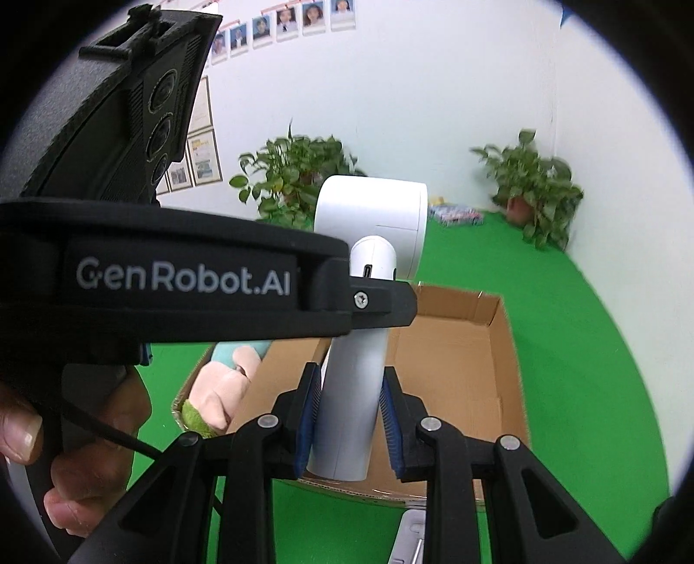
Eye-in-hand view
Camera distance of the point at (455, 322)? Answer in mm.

~398 millimeters

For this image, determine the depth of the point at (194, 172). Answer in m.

~1.294 meters

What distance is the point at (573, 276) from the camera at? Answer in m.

~0.510 meters

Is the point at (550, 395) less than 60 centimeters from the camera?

yep

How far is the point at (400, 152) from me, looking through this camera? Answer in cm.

~100.8 centimeters

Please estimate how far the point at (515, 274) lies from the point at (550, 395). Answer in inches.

~12.9 inches

